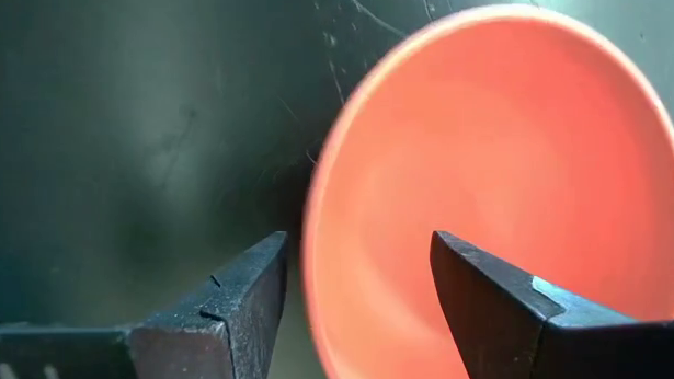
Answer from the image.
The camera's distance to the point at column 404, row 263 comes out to 16.2 centimeters.
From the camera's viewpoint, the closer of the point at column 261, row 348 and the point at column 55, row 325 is the point at column 261, row 348.
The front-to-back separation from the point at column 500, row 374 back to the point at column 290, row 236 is 9.0 centimeters.
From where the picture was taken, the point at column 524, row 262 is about 16.5 centimeters away.
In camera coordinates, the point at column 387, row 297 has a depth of 15.8 centimeters.
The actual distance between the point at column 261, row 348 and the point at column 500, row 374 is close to 5.0 centimeters.
